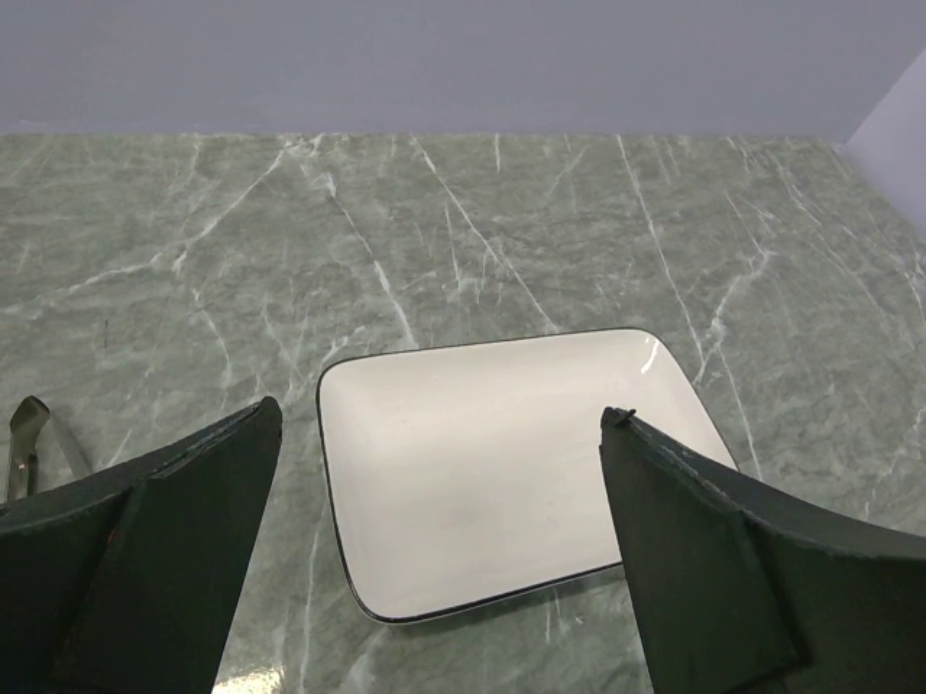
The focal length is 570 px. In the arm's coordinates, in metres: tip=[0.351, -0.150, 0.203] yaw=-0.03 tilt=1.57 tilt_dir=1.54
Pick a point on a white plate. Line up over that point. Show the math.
White plate: pixel (494, 463)
Where the gripper would land: (376, 593)
Gap right in the picture: about 0.063 m
Gap up in the picture: about 0.085 m
Picture right, in the arm's axes = (cos(yaw), sin(yaw)) = (cos(-0.03), sin(-0.03)) = (1.000, -0.030)
Picture up, in the arm's axes = (-sin(yaw), cos(yaw)) = (0.030, 1.000)
Move = gap right * picture right + gap up * picture up = 0.063 * (1.000, -0.030) + 0.085 * (0.030, 1.000) = (0.066, 0.083) m
Goal = tip + move = (0.351, -0.150) + (0.066, 0.083) = (0.417, -0.067) m
Distance to move = sqrt(0.066^2 + 0.083^2) = 0.106 m
Lined up to begin with (within 0.02 m)? 0.106 >= 0.02, so no
